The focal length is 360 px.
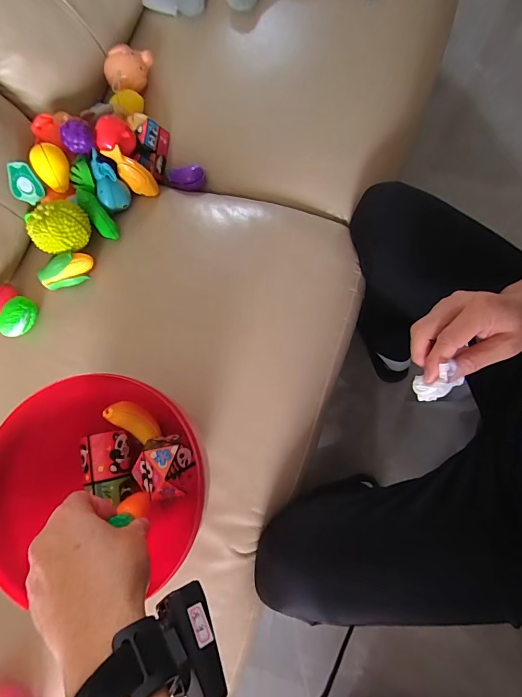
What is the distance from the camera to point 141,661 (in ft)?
0.658

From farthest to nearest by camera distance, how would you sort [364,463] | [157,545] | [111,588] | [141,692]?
[364,463], [157,545], [111,588], [141,692]

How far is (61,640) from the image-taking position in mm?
217

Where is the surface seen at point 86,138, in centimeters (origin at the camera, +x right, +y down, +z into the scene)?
(-24.4, -29.5, 50.4)

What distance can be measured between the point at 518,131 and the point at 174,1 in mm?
1273

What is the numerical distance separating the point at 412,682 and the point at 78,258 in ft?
3.591

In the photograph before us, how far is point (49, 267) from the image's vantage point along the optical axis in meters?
0.514

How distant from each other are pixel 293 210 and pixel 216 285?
16.9cm

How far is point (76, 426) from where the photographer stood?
39.0cm

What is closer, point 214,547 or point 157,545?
point 157,545

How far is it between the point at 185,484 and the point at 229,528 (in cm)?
9.6

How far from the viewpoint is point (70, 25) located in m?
0.552

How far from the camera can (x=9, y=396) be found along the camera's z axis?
20.44 inches

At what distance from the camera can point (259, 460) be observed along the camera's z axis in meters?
0.465

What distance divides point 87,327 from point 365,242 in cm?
43.0

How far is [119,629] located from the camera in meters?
0.209

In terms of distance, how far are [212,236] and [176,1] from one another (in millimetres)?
431

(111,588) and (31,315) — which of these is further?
(31,315)

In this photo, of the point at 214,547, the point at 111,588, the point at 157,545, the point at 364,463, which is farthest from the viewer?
the point at 364,463

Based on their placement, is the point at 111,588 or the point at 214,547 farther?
the point at 214,547

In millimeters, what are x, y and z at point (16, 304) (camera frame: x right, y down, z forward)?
(-339, -61, 499)

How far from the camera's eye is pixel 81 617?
219 millimetres

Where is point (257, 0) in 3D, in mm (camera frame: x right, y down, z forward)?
(-6, -583, 602)
